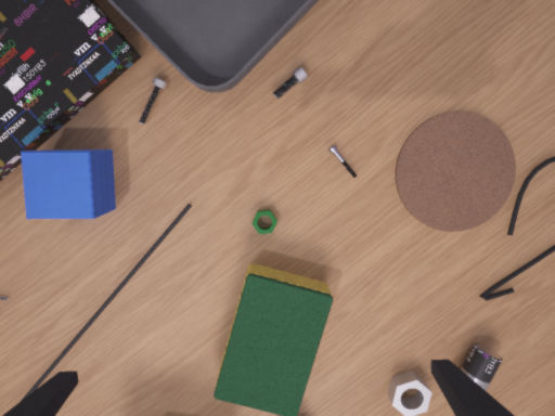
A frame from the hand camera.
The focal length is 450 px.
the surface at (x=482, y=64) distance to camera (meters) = 0.38
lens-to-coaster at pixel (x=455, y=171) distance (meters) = 0.39
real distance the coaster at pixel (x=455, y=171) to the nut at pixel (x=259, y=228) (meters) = 0.17
